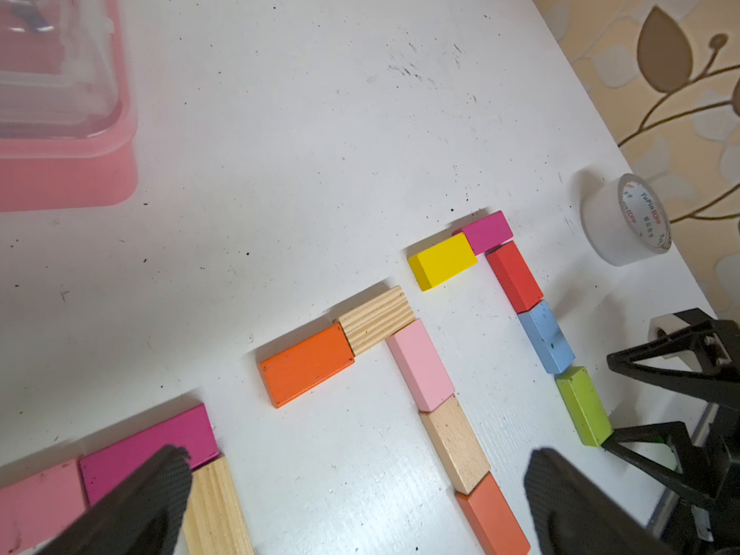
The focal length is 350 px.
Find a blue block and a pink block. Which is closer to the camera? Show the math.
Blue block: at (538, 322), depth ≈ 33.2 cm
Pink block: at (412, 348), depth ≈ 26.7 cm
Comparison: 26.7 < 33.2
Answer: pink block
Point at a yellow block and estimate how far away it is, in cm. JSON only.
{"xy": [443, 260], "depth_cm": 30.5}
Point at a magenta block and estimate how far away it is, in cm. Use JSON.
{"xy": [108, 466], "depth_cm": 17.8}
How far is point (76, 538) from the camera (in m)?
0.06
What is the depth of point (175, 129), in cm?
25.7
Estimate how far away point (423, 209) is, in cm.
33.2
